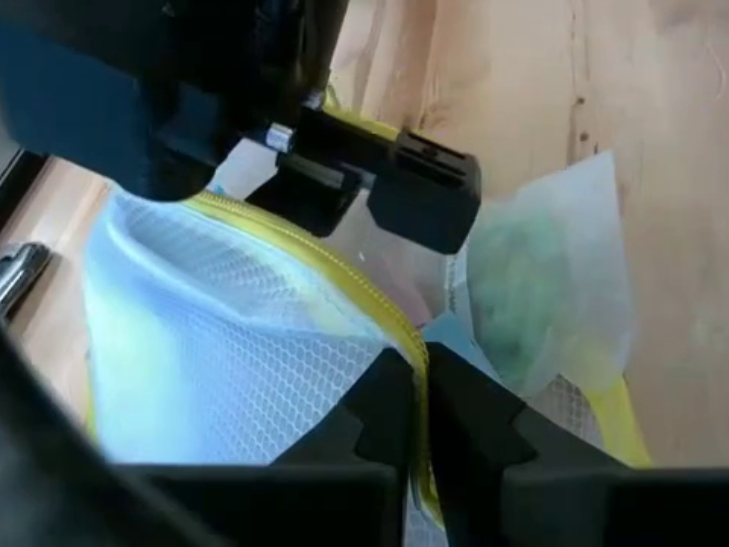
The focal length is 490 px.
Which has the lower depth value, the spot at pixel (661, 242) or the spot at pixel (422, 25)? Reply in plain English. The spot at pixel (661, 242) sits closer.
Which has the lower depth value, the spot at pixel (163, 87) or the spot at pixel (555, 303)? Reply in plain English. The spot at pixel (163, 87) sits closer.
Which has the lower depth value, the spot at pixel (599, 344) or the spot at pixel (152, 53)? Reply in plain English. The spot at pixel (152, 53) sits closer.
